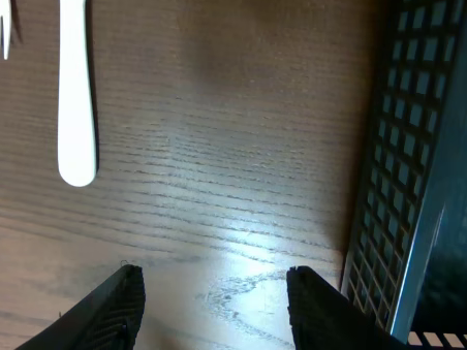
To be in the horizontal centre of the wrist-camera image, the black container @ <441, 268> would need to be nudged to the left.
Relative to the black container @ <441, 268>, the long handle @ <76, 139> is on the left in the image.
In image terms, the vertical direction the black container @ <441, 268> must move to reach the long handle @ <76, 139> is up.
